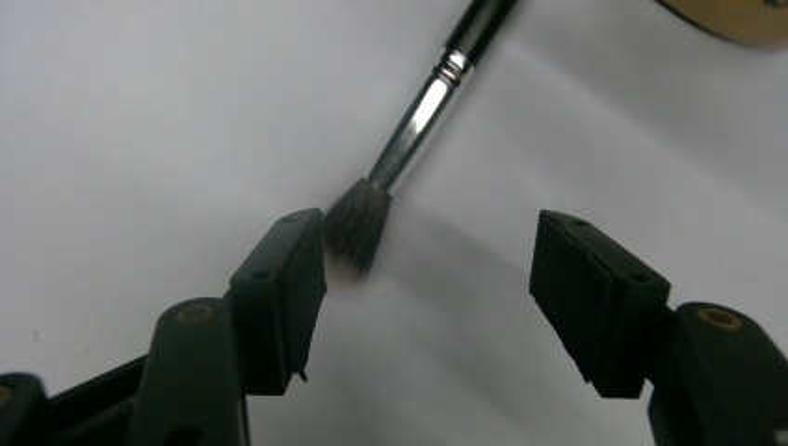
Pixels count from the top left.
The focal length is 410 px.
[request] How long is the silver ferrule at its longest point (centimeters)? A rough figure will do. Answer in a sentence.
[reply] I'd guess 5 centimeters.
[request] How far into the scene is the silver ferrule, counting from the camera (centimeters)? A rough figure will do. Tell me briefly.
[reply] About 12 centimeters from the camera.
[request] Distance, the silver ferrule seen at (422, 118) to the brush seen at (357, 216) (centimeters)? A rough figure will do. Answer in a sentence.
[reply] My estimate is 4 centimeters.
